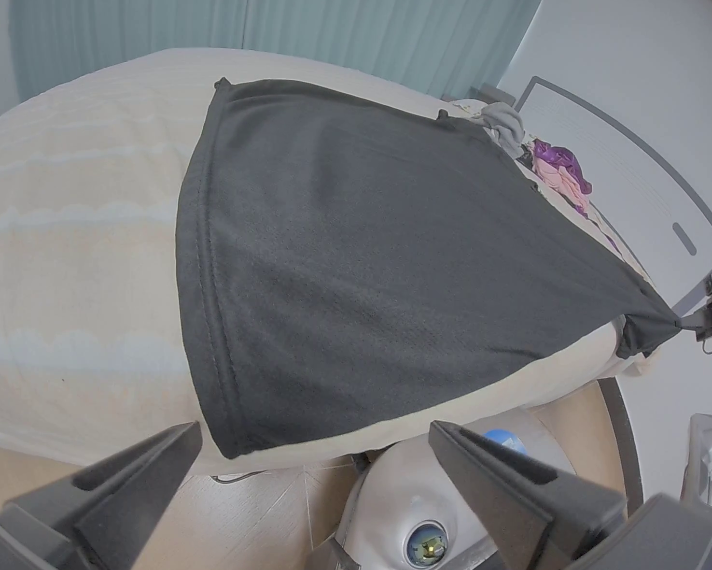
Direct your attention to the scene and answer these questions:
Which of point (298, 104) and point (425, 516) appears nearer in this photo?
point (425, 516)

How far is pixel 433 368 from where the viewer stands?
11.2cm

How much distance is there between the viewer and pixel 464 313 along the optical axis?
0.133 meters

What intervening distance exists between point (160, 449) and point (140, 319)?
0.050 metres

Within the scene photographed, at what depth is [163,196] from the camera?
112mm

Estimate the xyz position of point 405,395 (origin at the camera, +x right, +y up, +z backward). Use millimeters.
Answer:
(23, -48, -105)

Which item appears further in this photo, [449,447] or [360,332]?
[360,332]

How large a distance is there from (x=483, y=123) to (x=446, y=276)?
2.428 ft

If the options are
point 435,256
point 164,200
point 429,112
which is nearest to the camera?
point 164,200

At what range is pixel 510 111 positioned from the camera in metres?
0.590

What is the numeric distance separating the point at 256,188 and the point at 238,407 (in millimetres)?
113

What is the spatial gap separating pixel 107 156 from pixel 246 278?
6.45 inches

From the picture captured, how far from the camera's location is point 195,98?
22.1 cm

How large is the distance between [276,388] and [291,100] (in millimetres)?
338

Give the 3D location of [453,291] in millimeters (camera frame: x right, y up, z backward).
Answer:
(55, -3, -139)

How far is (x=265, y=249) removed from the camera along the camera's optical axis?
0.346ft

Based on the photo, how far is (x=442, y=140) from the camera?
0.374m

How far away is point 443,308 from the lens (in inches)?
5.03

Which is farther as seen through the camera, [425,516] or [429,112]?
[429,112]

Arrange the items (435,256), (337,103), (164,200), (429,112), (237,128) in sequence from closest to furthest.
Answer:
1. (164,200)
2. (435,256)
3. (237,128)
4. (337,103)
5. (429,112)

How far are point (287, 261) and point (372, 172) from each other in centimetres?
12.6

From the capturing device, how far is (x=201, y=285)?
87mm

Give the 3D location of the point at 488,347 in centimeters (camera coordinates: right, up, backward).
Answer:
(7.5, -3.3, -13.2)
